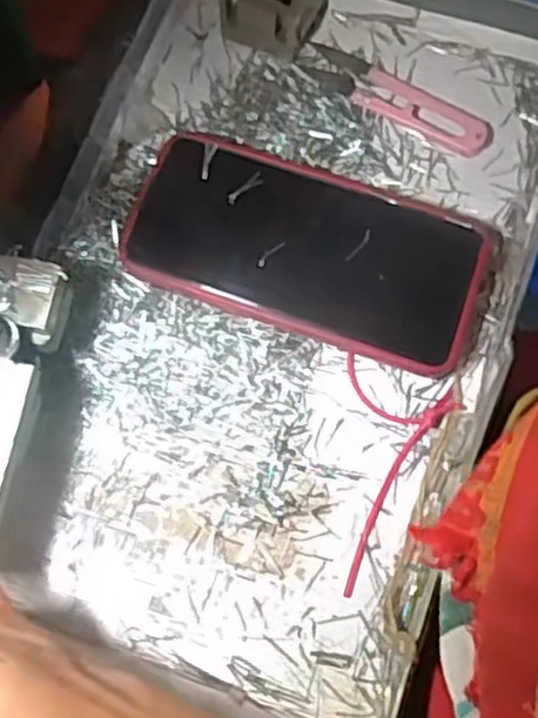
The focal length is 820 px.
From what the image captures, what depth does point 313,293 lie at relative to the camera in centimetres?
37.1

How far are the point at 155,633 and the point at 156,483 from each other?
2.46 inches

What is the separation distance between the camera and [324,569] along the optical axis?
35.2cm

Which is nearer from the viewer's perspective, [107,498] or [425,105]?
[107,498]

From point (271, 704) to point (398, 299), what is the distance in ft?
0.590

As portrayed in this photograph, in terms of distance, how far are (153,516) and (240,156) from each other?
171 millimetres

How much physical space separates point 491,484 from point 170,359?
0.492 ft

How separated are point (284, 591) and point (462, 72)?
0.894ft

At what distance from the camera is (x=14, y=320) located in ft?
1.030

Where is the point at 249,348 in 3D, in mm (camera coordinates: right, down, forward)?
(-9, -5, 377)

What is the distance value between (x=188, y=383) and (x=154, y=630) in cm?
10.6

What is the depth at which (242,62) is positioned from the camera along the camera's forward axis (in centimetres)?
42.8

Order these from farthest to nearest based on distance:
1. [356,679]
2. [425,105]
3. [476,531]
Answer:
[425,105]
[356,679]
[476,531]

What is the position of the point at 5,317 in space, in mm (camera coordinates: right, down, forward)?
(-100, -16, 312)

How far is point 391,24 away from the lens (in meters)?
0.429

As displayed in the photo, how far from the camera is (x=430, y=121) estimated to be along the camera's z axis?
1.352 ft

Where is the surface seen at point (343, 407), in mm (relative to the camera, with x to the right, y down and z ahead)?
(34, 22, 373)

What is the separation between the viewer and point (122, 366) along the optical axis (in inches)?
14.67

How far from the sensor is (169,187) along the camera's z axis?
38.4 cm

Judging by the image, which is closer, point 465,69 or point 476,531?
point 476,531

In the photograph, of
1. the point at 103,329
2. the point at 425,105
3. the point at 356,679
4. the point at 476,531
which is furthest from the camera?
the point at 425,105

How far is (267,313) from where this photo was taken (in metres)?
0.372

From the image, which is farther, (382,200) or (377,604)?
(382,200)
